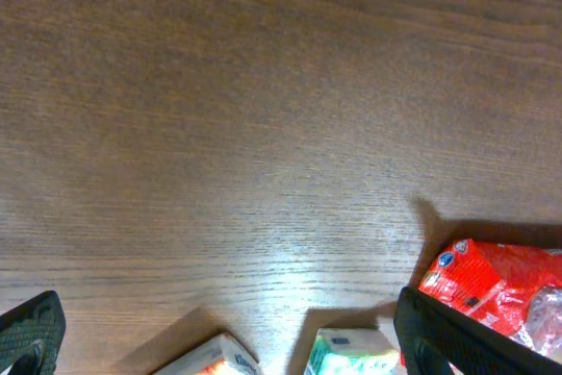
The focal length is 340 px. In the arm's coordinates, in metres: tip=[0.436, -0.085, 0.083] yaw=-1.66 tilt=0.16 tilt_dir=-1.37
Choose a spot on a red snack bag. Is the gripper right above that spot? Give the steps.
Red snack bag: at (486, 277)
Where the gripper would land: (203, 183)
Gap right in the image ~ 0.169 m
Gap up in the image ~ -0.061 m
Image right, in the arm's axes = (cos(yaw), sin(yaw)) = (cos(-1.66), sin(-1.66)) = (-0.089, -0.996)
Image up, in the arm's axes = (-sin(yaw), cos(yaw)) = (0.996, -0.089)
Move = gap right * image right + gap up * image up = 0.169 * (-0.089, -0.996) + (-0.061) * (0.996, -0.089) = (-0.076, -0.163) m
Target = tip + move = (0.436, -0.085) + (-0.076, -0.163) = (0.360, -0.248) m
Length of the move = sqrt((-0.076)**2 + (-0.163)**2) = 0.180 m
Lined up (within 0.02 m)? 0.180 >= 0.02, so no
